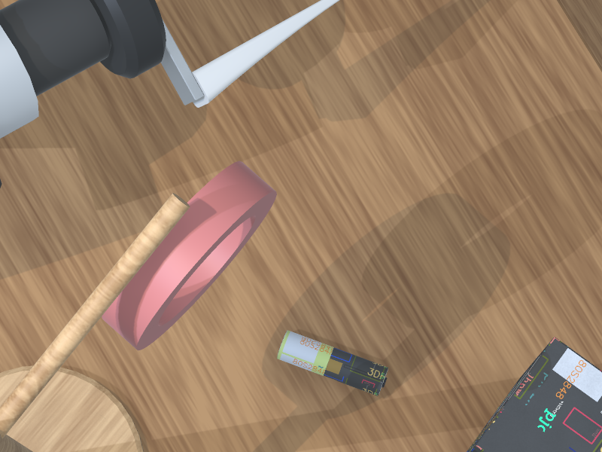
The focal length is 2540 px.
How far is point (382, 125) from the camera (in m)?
1.558
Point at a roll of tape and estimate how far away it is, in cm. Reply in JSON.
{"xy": [186, 250], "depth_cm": 126.8}
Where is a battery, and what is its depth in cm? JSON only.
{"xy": [332, 363], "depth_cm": 151.7}
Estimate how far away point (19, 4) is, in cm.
133.6
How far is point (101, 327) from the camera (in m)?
1.539
